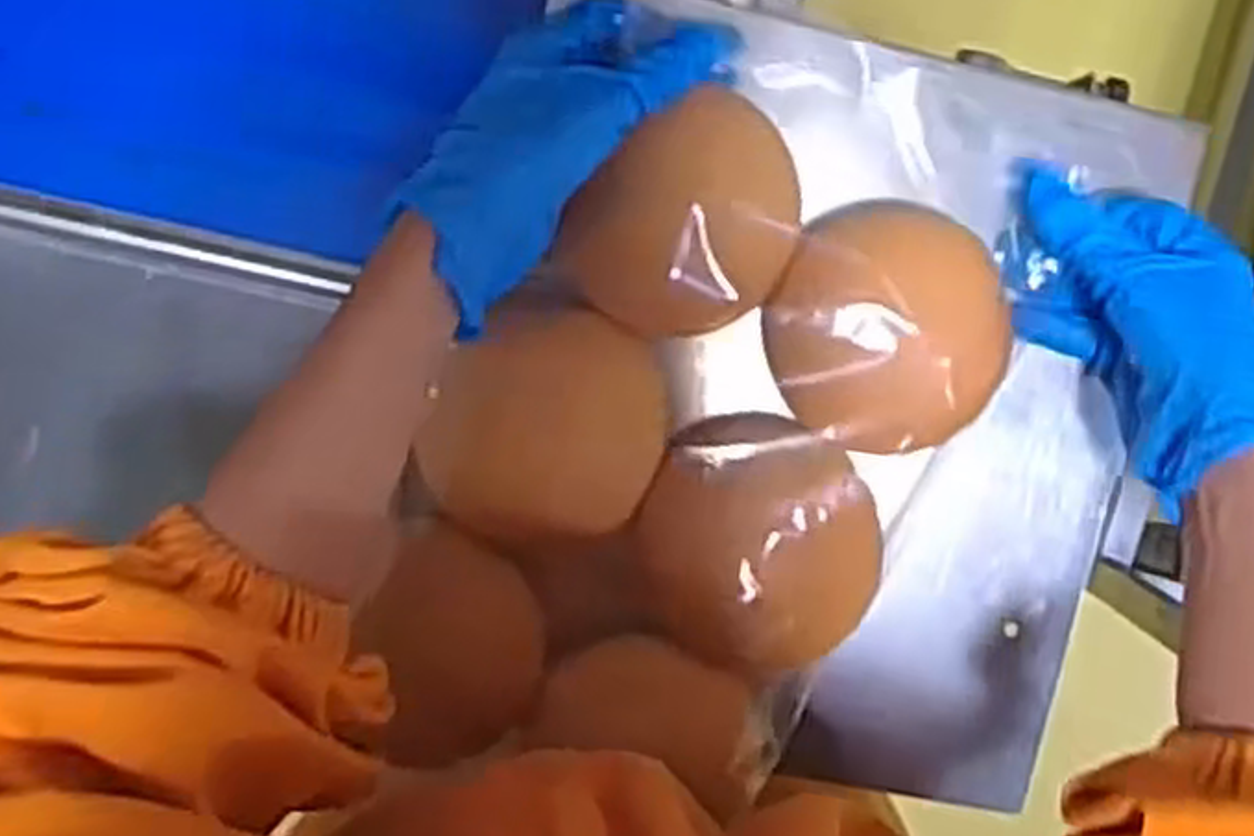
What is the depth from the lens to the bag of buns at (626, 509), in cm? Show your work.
Edges: (769, 117), (397, 764)
Physical size across the view ≈ 30.0 cm
Size in pixels = √((769 − 397)² + (764 − 117)²) = 746 px
Focal length ≈ 1400 px
Distance from the camera = focal length × physical size / size in pixels = 1400 × 30.0 / 746 = 56.3 cm
